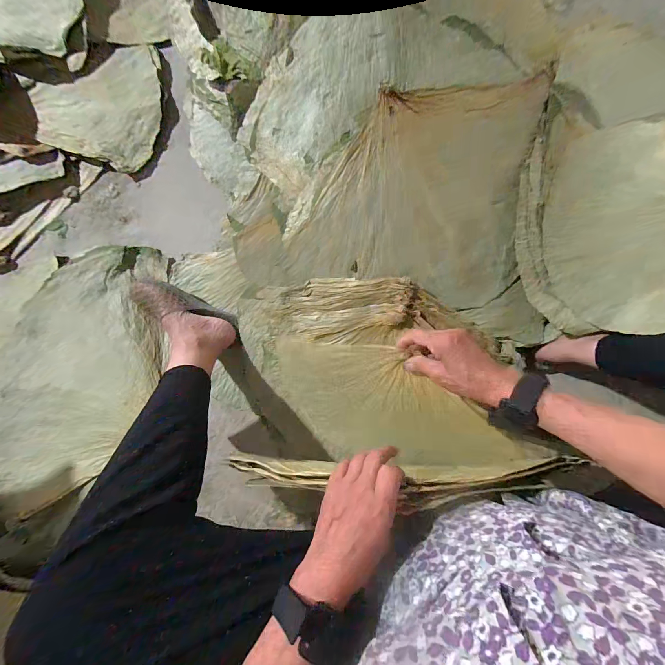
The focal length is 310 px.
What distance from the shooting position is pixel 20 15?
26.70 inches

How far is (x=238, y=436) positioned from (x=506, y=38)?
81.4cm

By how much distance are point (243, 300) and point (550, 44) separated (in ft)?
2.122

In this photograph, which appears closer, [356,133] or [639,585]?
[639,585]

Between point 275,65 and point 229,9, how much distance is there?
19.5cm

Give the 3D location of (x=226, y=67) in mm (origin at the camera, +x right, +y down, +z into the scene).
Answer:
(-197, -492, 570)

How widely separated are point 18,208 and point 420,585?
100.0 centimetres

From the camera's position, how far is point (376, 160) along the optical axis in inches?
18.51

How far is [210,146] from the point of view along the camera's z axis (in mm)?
673

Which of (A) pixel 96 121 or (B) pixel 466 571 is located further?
(A) pixel 96 121

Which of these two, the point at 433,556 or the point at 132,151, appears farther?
the point at 132,151

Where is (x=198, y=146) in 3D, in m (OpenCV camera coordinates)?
(-0.295, -0.409, 0.674)

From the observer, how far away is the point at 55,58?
68.2 centimetres

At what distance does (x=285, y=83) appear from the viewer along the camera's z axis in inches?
18.89

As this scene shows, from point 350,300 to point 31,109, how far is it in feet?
2.750

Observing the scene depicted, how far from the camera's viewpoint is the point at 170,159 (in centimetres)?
70.4

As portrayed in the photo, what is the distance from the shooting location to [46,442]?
1.981 ft

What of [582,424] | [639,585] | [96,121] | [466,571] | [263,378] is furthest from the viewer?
[96,121]

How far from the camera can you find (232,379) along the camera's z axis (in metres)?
0.611

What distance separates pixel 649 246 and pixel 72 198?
110.7cm

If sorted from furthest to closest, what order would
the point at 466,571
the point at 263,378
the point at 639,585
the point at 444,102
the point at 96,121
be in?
the point at 96,121 → the point at 263,378 → the point at 444,102 → the point at 466,571 → the point at 639,585

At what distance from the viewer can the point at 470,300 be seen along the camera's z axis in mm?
527

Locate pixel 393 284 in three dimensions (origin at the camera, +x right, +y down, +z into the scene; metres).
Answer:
(0.100, -0.079, 0.506)
